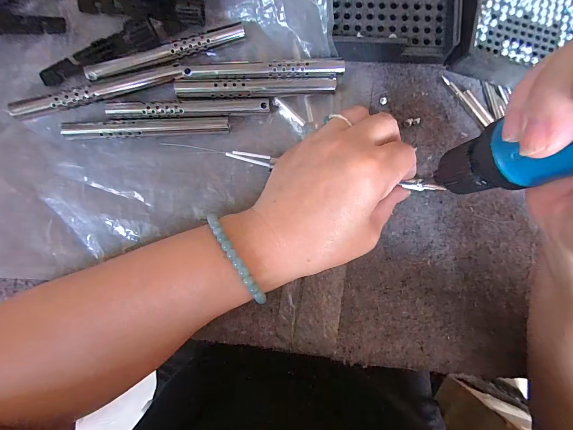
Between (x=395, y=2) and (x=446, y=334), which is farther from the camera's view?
(x=446, y=334)

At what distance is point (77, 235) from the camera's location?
20.0cm

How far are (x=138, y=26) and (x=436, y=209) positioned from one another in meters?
0.25

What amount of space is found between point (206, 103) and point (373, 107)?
119 mm

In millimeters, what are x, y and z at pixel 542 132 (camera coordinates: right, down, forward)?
(82, -27, 92)

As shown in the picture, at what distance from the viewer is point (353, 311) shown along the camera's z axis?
0.689 feet

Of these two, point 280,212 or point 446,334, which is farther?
point 446,334

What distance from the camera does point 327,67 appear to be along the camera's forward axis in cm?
19.0

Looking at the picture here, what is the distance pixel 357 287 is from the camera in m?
0.21

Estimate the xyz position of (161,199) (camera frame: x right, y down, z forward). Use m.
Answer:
(-0.088, -0.011, 0.201)

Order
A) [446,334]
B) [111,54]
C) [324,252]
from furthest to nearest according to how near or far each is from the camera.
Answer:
[446,334], [111,54], [324,252]

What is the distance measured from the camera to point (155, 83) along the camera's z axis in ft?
0.64

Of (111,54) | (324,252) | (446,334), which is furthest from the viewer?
(446,334)

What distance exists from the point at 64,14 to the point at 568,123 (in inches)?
11.03

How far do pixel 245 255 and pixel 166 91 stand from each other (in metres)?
0.13

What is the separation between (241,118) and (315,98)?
0.06 m

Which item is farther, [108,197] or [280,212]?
[108,197]

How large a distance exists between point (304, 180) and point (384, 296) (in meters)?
0.12

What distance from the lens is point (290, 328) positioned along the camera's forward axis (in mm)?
210

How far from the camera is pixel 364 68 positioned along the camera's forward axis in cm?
20.9

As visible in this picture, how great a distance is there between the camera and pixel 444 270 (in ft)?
0.70

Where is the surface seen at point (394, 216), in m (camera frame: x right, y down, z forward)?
(0.081, 0.001, 0.213)

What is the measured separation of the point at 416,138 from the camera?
0.693 ft
